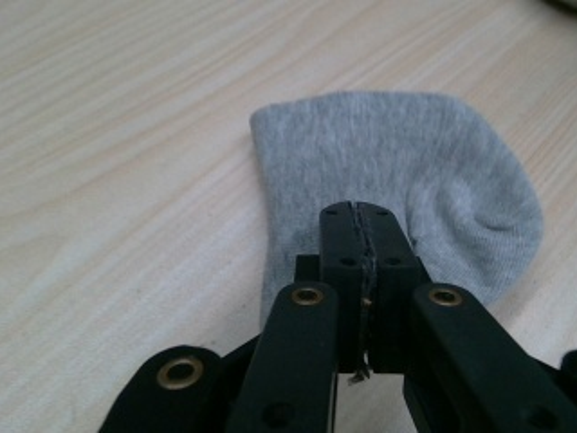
The nearer to the camera, of the point at (567, 172) and the folded grey sock at pixel (390, 172), is the folded grey sock at pixel (390, 172).
The segment joining the point at (567, 172) and the folded grey sock at pixel (390, 172) has a length of 80 millimeters.
The z-distance from the camera to the point at (183, 78) is 168 millimeters.
The point at (166, 101) has a depth from the camera of 162 millimeters.
The point at (98, 332) sits deeper in the scene than the point at (298, 415), by 71 millimeters.
Looking through the camera, the point at (134, 298) is about 123 millimeters away.
